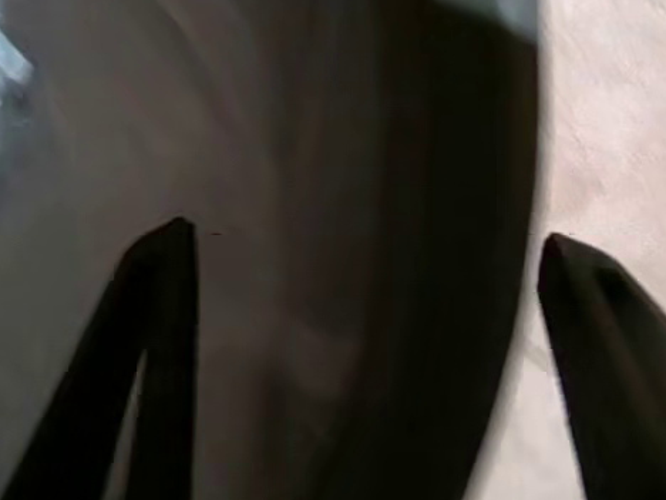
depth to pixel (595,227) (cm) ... 41.4
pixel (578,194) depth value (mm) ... 408
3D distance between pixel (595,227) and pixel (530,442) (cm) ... 10.9
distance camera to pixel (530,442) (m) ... 0.444
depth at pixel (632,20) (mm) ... 388
